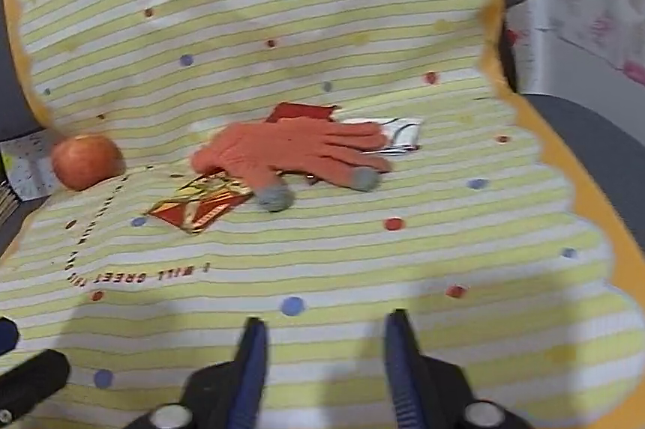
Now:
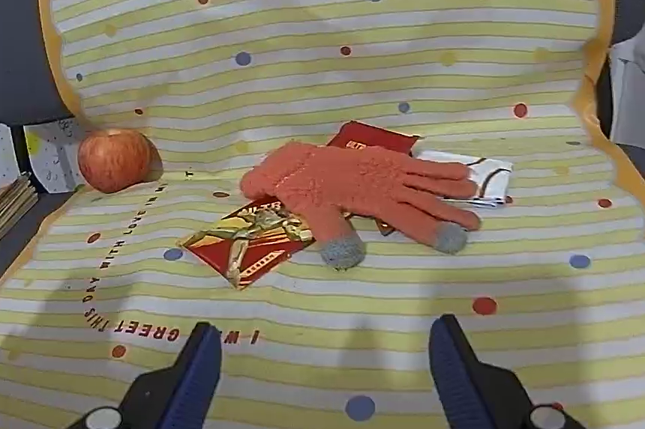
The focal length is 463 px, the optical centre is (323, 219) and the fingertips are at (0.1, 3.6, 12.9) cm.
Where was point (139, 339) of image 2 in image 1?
[114, 285]
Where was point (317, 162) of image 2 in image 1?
[253, 135]
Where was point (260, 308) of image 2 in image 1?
[210, 246]
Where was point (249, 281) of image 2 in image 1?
[200, 229]
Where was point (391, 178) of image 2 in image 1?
[313, 139]
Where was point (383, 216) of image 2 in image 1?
[307, 169]
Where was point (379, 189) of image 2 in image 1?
[303, 148]
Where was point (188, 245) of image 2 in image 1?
[150, 212]
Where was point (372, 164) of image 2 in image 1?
[297, 131]
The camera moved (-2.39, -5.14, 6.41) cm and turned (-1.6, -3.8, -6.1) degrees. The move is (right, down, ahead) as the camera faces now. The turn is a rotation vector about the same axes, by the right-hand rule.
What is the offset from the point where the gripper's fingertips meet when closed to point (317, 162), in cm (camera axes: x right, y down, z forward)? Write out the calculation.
In image 1: (253, 135)
Lens distortion: small
Without the rotation = (253, 135) rotated by (1.6, 3.8, 6.1) degrees = (294, 117)
Parallax in y = 117 - 162 = -45 px
Pixels from centre = 117 - 219 = -102 px
Depth = (focal length · move down - pixels from centre · move ahead) / parallax = (463 · (-5.14) - (-102) · 6.41) / (-45) = (-2379.82 - (-653.82)) / (-45) = -1726 / (-45) = 38.4 cm
Right of the camera = (x - centre x) · depth / focal length = (317 - 323) · 38.4 / 463 = -0.5 cm
Down from the camera = (y - centre y) · depth / focal length = (162 - 219) · 38.4 / 463 = -4.7 cm
From the fingertips = (right, down, depth) - fingertips = (-0.5, -4.7, 38.4) - (0.1, 3.6, 12.9) = (-0.6, -8.3, 25.5) cm
Between the fingers? no
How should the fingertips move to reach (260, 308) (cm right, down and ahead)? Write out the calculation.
In image 1: (210, 246)
Lens distortion: small
Without the rotation = (210, 246) rotated by (1.6, 3.8, 6.1) degrees = (241, 222)
Parallax in y = 222 - 308 = -86 px
Pixels from centre = 222 - 219 = 3 px
Depth = (focal length · move down - pixels from centre · move ahead) / parallax = (463 · (-5.14) - 3 · 6.41) / (-86) = (-2379.82 - 19.23) / (-86) = -2399.05 / (-86) = 27.9 cm
Right of the camera = (x - centre x) · depth / focal length = (260 - 323) · 27.9 / 463 = -3.8 cm
Down from the camera = (y - centre y) · depth / focal length = (308 - 219) · 27.9 / 463 = 5.4 cm
From the fingertips = (right, down, depth) - fingertips = (-3.8, 5.4, 27.9) - (0.1, 3.6, 12.9) = (-3.9, 1.8, 15.0) cm
Between the fingers? no
